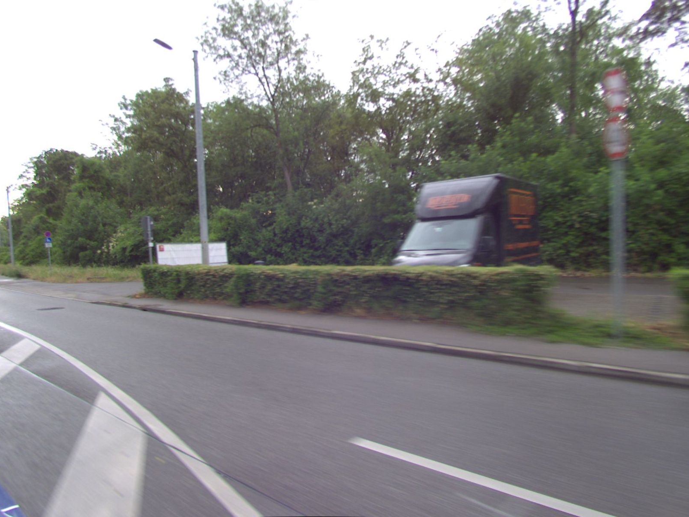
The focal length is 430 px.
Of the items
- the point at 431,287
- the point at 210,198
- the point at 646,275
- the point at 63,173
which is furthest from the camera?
the point at 63,173

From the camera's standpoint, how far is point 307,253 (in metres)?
26.5

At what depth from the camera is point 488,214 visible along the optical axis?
10.4 metres

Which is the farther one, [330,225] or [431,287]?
[330,225]

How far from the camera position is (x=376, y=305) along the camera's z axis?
896 centimetres

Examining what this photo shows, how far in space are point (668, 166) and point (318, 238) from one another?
16.3 meters

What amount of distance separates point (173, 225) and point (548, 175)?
27.9m

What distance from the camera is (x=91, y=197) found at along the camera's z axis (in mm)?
38807

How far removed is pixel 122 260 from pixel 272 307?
30.1m

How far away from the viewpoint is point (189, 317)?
10.7 metres

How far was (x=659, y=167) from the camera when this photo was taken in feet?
55.3

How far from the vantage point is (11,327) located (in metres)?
9.82

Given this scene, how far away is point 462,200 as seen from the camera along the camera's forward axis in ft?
33.5

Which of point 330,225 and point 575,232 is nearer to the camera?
point 575,232

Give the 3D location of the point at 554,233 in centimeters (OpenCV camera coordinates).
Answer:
(860, -99, 1835)

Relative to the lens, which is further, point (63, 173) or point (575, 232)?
point (63, 173)

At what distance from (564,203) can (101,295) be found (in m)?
19.9

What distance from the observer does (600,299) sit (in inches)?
432

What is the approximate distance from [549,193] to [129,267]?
99.4 ft

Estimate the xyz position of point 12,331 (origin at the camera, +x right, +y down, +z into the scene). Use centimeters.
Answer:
(-744, 160, 915)

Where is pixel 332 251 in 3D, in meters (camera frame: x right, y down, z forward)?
(-0.76, -0.39, 25.79)

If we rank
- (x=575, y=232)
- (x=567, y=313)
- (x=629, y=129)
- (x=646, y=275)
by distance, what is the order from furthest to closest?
(x=575, y=232)
(x=646, y=275)
(x=567, y=313)
(x=629, y=129)

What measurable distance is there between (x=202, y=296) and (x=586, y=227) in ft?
48.8
